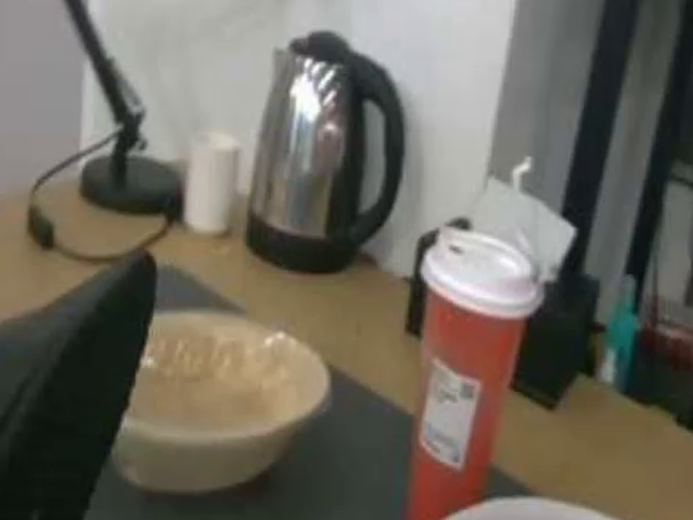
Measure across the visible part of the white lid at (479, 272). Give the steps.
Actual span ~ 8.8 cm
Endpoints: (429, 251), (541, 299)
Apparent span = sqrt((541 - 429)**2 + (299 - 251)**2) = 122 px
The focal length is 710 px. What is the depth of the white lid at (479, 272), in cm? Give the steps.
Distance = focal length * actual span / apparent span = 710 * 8.8 / 122 = 51.2 cm
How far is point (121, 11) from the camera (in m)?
1.329
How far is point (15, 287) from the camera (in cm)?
77.7
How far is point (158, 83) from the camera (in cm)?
129.5
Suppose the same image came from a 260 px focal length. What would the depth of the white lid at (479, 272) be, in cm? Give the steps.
Distance = focal length * actual span / apparent span = 260 * 8.8 / 122 = 18.8 cm
